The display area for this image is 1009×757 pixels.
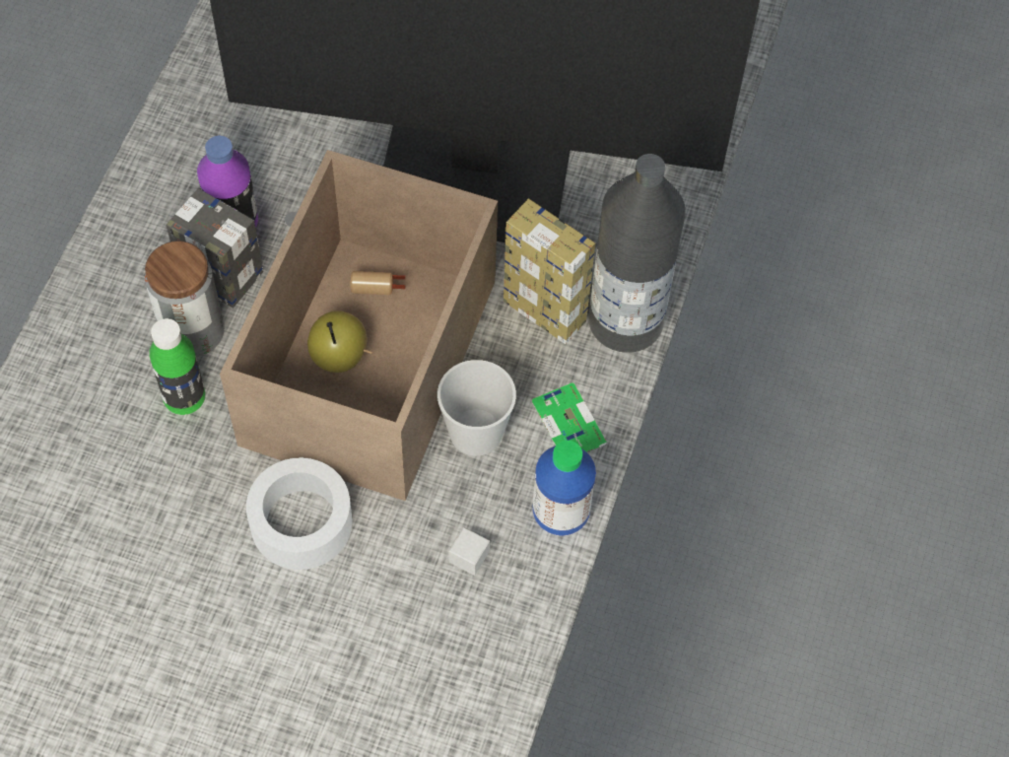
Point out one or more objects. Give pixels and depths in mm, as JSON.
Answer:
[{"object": "cube", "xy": [469, 551], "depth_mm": 1945}, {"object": "card", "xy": [569, 418], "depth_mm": 2058}]

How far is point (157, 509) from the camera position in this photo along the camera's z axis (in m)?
1.996

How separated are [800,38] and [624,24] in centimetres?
155.5

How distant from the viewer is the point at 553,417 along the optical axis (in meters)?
2.058

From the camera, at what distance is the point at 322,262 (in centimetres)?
211.4

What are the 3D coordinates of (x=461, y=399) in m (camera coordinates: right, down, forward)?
(-0.048, 0.024, 2.034)

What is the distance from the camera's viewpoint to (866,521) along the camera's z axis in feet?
9.583

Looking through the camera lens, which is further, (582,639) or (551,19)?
(582,639)

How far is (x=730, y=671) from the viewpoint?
9.178 feet

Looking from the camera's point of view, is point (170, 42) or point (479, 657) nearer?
point (479, 657)

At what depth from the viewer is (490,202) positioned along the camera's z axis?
1.992 m

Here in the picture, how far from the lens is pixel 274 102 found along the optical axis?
6.982 feet

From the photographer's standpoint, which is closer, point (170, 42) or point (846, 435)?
point (846, 435)

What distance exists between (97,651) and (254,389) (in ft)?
1.065

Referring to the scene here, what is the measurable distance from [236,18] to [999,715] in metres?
1.587

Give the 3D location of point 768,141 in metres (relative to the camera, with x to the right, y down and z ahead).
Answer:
(0.473, -0.425, 3.270)

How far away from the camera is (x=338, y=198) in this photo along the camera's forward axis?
2084 mm

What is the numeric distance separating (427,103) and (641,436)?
1038 millimetres
